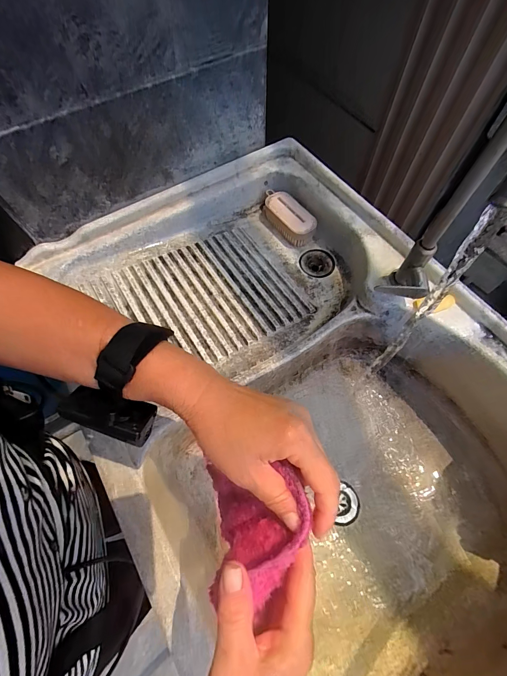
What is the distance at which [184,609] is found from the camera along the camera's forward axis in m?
0.317

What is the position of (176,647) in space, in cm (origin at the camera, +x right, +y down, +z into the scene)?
(-7.7, 30.9, 30.5)

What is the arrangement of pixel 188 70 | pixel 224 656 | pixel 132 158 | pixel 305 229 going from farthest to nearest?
pixel 305 229 → pixel 132 158 → pixel 188 70 → pixel 224 656

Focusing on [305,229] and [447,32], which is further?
[305,229]

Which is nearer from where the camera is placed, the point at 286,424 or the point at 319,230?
the point at 286,424

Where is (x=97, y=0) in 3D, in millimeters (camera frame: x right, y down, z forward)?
(-173, -375, 339)

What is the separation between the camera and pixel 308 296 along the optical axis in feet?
1.840

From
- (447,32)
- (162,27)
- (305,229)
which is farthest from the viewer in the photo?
(305,229)

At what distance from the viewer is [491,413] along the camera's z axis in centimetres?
48.8

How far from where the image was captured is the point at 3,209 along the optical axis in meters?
0.446

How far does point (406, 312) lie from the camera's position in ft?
1.598

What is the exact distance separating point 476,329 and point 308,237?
333 millimetres

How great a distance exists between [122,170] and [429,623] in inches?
32.96

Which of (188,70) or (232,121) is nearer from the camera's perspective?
(188,70)

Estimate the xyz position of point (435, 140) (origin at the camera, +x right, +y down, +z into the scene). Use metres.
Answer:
(0.212, -0.229, 0.355)

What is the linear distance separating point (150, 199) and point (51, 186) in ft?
0.489

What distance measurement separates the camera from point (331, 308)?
55.4cm

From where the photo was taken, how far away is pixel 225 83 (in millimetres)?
478

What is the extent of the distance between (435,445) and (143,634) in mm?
1010

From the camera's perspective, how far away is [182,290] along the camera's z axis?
53.2cm

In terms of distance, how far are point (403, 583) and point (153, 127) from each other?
80.1cm

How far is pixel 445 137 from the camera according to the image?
347 mm

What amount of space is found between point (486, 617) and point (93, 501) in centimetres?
56.2
